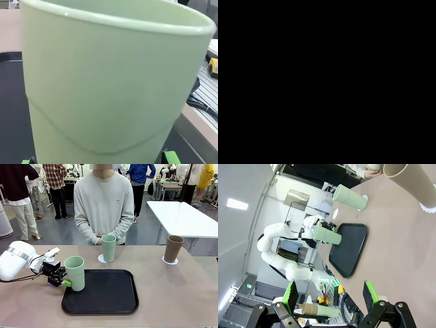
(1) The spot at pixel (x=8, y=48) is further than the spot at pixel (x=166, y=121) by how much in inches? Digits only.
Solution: 14.6
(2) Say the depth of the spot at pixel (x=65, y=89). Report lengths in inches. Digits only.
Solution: 3.0
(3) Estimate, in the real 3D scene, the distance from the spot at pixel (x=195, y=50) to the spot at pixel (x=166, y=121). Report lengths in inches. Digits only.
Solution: 1.2
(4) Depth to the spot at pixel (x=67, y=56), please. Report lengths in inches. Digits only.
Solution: 2.7
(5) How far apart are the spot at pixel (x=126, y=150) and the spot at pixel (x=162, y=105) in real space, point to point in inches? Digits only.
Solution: 1.0
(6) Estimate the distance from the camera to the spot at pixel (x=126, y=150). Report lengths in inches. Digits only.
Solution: 3.6
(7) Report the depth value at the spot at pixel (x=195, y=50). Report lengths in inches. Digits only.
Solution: 2.9
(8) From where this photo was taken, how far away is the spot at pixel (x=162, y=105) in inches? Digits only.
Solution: 3.2
